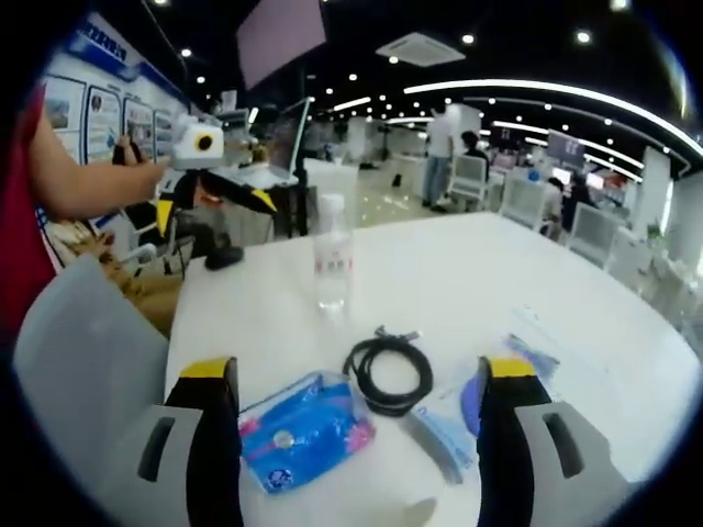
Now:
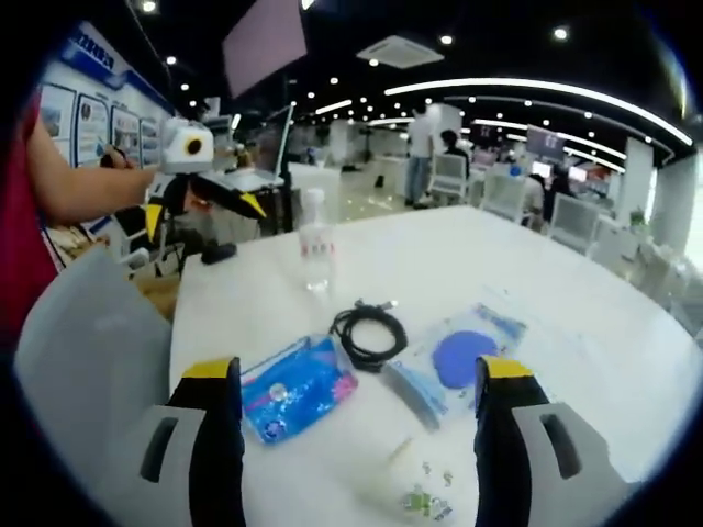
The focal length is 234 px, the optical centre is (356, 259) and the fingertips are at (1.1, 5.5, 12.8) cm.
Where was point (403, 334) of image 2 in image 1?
[429, 371]
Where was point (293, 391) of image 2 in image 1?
[301, 438]
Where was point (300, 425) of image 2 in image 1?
[308, 476]
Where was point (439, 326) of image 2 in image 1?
[468, 361]
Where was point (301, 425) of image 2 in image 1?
[309, 476]
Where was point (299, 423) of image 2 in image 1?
[307, 473]
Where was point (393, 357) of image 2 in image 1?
[417, 403]
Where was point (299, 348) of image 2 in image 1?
[309, 385]
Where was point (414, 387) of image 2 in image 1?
[439, 438]
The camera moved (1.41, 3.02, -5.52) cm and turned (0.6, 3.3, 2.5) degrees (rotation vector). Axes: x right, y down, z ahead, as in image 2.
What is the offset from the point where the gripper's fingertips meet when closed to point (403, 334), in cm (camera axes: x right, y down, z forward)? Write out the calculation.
Match in image 1: (429, 371)
Lens distortion: too large to triangulate
Estimated depth ≈ 30.5 cm
Right of the camera ≈ 6.5 cm
Down from the camera ≈ 10.3 cm
From the fingertips = (right, down, depth) - fingertips = (6.5, 10.3, 30.5) - (1.1, 5.5, 12.8) = (5.4, 4.8, 17.7) cm
Between the fingers? no
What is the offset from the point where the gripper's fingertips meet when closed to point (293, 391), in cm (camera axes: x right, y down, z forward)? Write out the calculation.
Match in image 1: (301, 438)
Lens distortion: too large to triangulate
Estimated depth ≈ 21.1 cm
Right of the camera ≈ -6.6 cm
Down from the camera ≈ 13.9 cm
From the fingertips = (right, down, depth) - fingertips = (-6.6, 13.9, 21.1) - (1.1, 5.5, 12.8) = (-7.7, 8.4, 8.3) cm
Between the fingers? no
